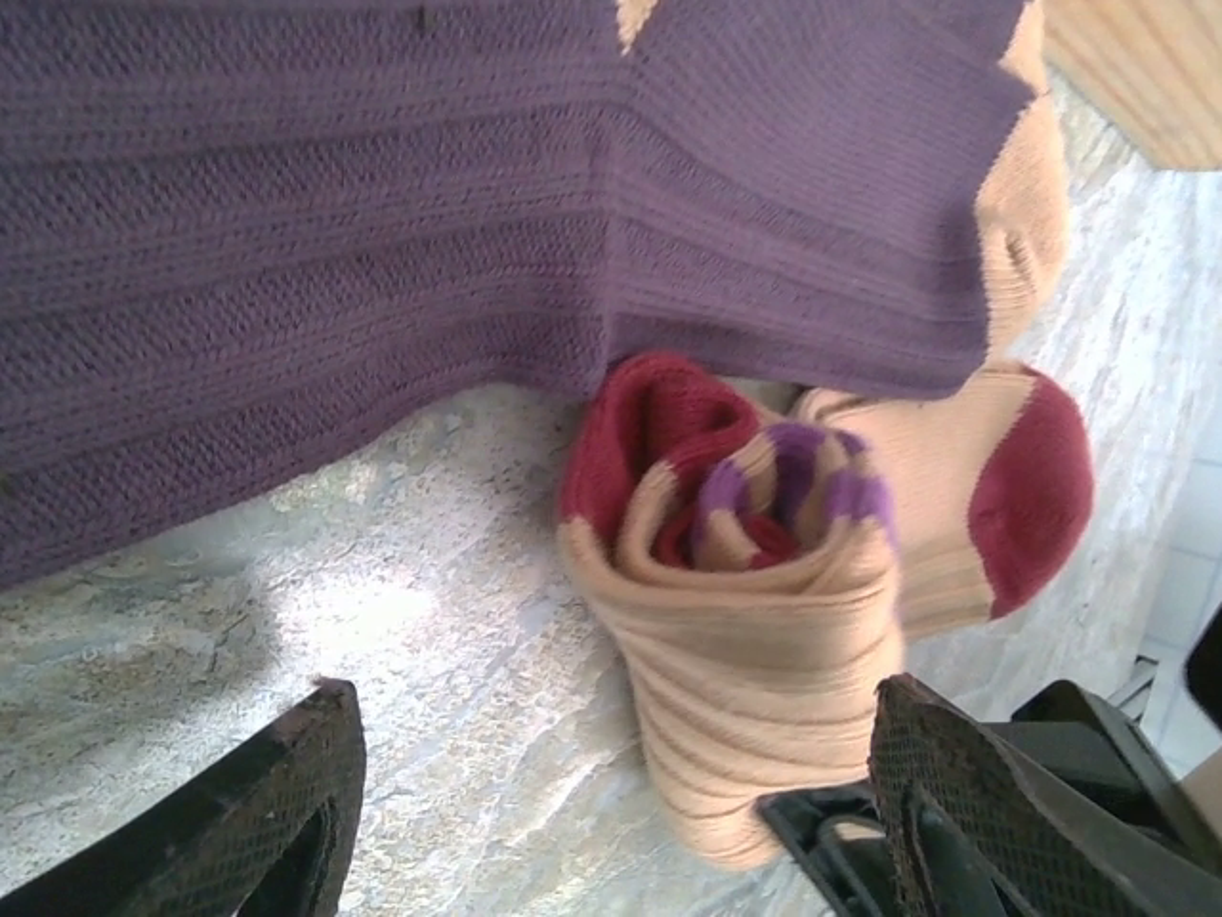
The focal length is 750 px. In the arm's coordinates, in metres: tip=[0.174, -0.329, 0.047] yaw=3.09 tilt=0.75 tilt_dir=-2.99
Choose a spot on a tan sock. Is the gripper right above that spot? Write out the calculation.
Tan sock: pixel (986, 467)
Spot straight below the gripper: (458, 605)
Gap right in the picture ≈ 0.161 m
Gap up in the picture ≈ -0.012 m, ignoring height (the point only appears above the landing spot because of the viewpoint)
Picture right, in the arm's axes = (cos(yaw), sin(yaw)) = (cos(3.09), sin(3.09)) = (-0.999, 0.052)
Picture up, in the arm's axes = (-sin(yaw), cos(yaw)) = (-0.052, -0.999)
Move = gap right × picture right + gap up × picture up = 0.161 × (-0.999, 0.052) + (-0.012) × (-0.052, -0.999) = (-0.160, 0.020) m
New position = tip + move = (0.174, -0.329) + (-0.160, 0.020) = (0.014, -0.309) m
Distance to move = √((-0.160)² + 0.020²) = 0.161 m
Lined up (within 0.02 m)? 0.161 ≥ 0.02, so no
